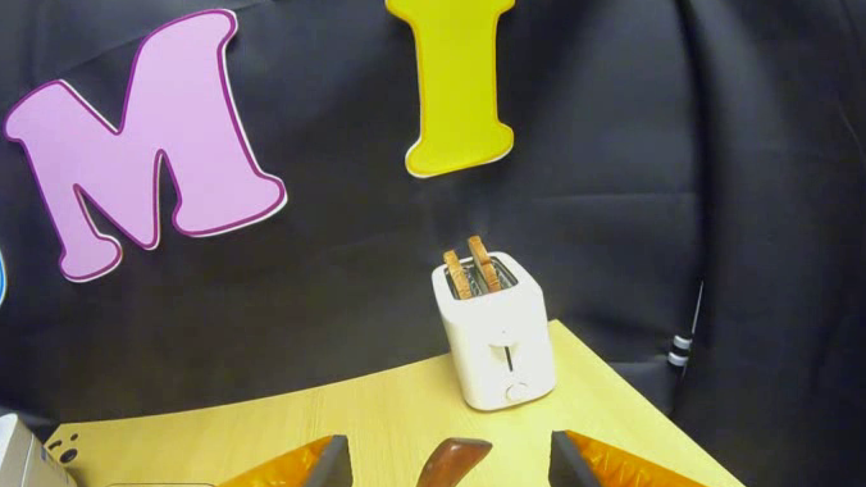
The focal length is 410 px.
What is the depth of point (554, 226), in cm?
60.8
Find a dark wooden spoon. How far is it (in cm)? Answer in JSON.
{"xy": [437, 477], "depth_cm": 21.4}
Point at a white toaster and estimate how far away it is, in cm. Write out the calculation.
Location: (495, 323)
Edges: (449, 343), (546, 315)
Apparent size = √((546 − 449)² + (343 − 315)²) = 101 px
Real size ≈ 11.7 cm
Distance = focal length × real size ÷ apparent size = 410 × 11.7 ÷ 101 = 47.5 cm
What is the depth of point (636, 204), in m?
0.57
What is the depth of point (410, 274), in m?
0.60
